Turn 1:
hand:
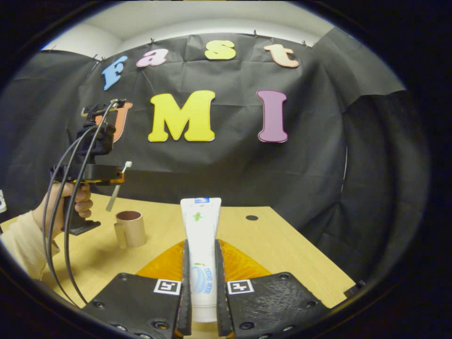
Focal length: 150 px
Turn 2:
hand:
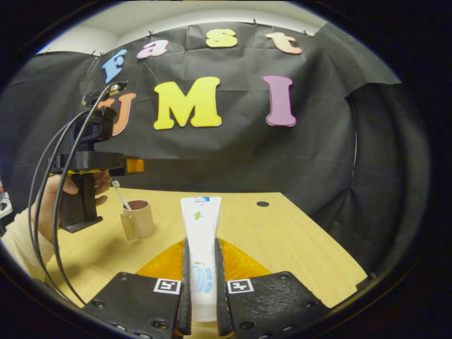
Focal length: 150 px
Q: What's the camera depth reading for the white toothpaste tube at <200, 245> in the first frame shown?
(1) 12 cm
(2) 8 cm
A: 1
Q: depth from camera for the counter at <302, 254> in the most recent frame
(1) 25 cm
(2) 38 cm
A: 1
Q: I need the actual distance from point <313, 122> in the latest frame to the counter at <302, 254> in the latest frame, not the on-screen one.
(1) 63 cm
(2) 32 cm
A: 1
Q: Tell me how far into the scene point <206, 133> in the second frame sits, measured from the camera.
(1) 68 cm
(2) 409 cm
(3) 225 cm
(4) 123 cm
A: 1
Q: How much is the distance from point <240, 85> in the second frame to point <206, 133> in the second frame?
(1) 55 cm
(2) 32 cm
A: 2
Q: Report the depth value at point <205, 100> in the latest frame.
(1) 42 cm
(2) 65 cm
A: 2
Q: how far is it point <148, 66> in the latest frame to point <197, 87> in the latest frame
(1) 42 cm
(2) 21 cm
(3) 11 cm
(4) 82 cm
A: 1
